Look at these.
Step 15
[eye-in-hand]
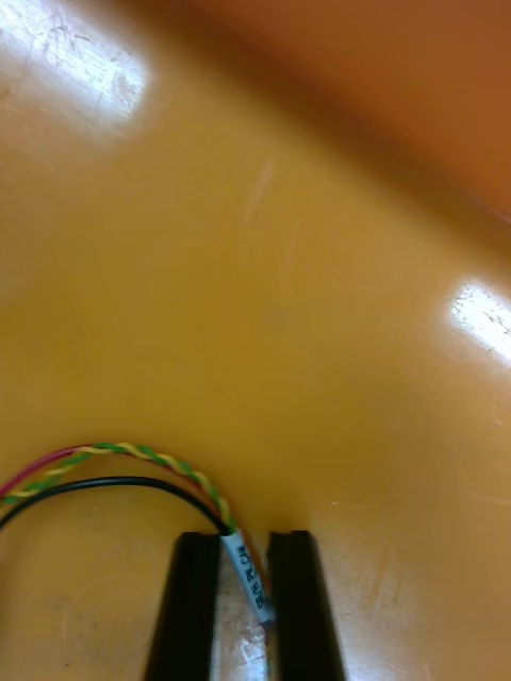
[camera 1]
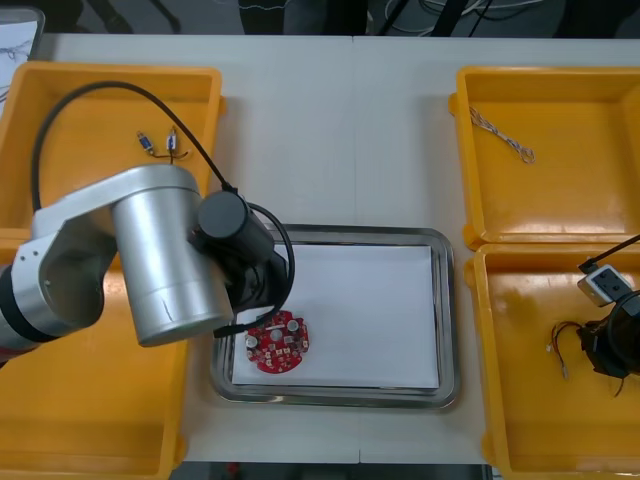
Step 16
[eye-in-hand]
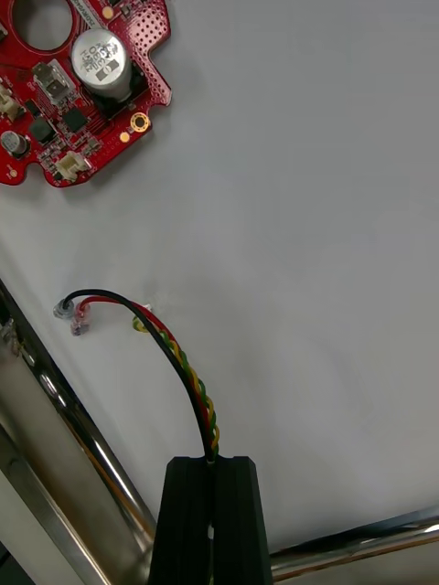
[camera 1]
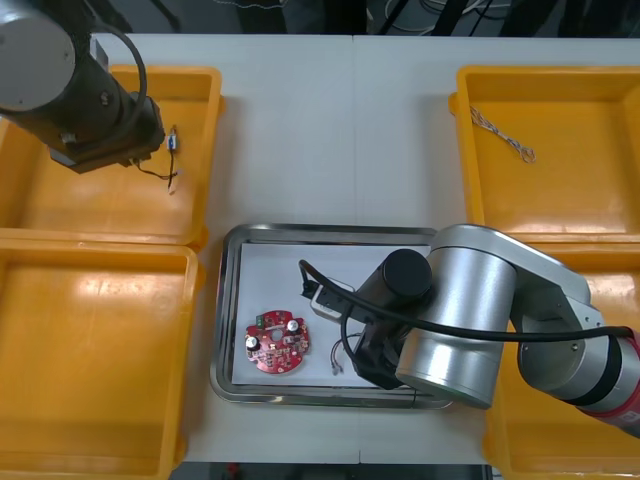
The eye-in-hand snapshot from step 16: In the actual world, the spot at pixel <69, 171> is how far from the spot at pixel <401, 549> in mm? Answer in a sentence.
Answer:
The Euclidean distance from the spot at pixel <69, 171> to the spot at pixel <401, 549> measures 205 mm.
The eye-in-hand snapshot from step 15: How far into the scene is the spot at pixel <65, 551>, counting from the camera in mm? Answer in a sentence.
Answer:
The range from the camera to the spot at pixel <65, 551> is 99 mm.
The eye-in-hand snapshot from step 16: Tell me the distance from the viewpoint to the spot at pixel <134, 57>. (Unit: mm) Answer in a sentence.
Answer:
The spot at pixel <134, 57> has a depth from the camera of 114 mm.
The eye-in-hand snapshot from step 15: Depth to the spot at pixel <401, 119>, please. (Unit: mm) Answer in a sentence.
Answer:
Seen from the camera, the spot at pixel <401, 119> lies at a depth of 83 mm.
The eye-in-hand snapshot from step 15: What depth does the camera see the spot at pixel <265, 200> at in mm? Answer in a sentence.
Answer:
The camera's distance to the spot at pixel <265, 200> comes out to 88 mm.
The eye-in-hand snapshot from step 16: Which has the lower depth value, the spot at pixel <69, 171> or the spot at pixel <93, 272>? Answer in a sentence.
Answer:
In the comparison between the spot at pixel <69, 171> and the spot at pixel <93, 272>, the closer to the camera is the spot at pixel <69, 171>.
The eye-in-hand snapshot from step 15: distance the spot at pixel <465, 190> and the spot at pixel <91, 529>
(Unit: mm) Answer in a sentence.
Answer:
The direct distance between the spot at pixel <465, 190> and the spot at pixel <91, 529> works out to 113 mm.
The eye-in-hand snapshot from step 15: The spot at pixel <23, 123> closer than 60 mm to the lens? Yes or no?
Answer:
no
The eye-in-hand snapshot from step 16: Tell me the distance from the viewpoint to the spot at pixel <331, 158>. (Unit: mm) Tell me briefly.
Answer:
The depth of the spot at pixel <331, 158> is 123 mm.
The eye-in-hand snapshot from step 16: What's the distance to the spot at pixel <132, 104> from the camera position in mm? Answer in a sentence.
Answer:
The spot at pixel <132, 104> lies at roughly 117 mm from the camera.
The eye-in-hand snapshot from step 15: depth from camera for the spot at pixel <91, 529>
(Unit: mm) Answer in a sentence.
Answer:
The distance between the lens and the spot at pixel <91, 529> is 99 mm.
